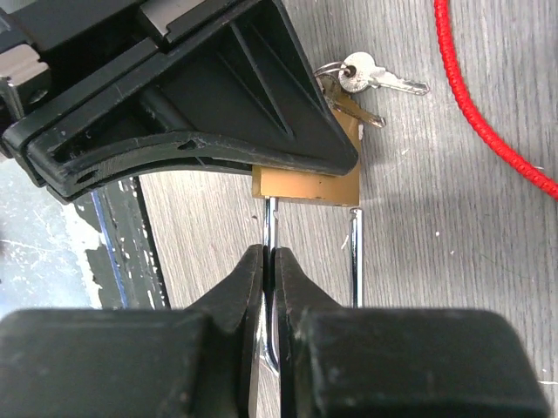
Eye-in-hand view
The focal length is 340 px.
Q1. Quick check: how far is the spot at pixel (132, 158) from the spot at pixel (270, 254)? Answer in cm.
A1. 6.7

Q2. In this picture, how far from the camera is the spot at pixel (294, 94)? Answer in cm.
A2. 13.9

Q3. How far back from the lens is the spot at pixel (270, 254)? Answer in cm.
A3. 14.2

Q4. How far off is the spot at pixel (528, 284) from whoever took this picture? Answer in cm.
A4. 15.8

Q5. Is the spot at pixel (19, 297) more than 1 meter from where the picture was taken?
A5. no

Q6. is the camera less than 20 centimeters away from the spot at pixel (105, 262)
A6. no

